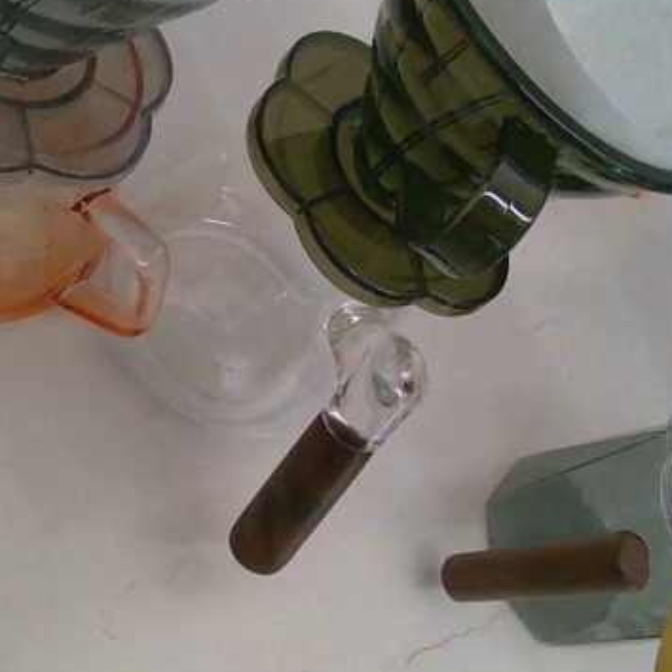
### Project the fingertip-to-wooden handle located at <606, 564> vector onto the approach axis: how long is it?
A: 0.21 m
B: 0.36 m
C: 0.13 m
C

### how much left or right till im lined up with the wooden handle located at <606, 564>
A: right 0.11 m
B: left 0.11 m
A

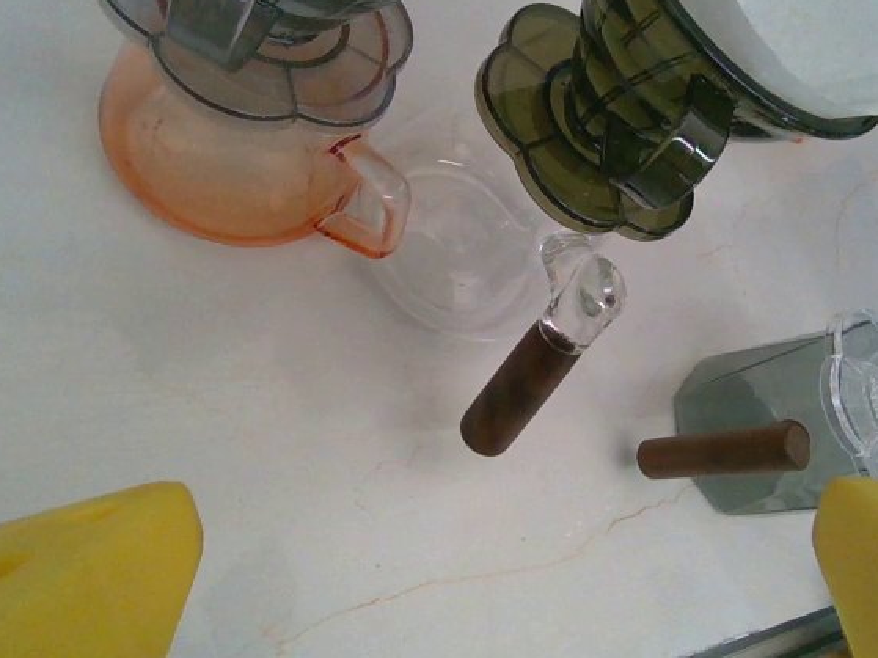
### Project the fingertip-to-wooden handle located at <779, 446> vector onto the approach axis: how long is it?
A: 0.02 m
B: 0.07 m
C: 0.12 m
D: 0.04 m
C

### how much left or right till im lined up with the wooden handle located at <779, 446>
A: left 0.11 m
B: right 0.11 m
B

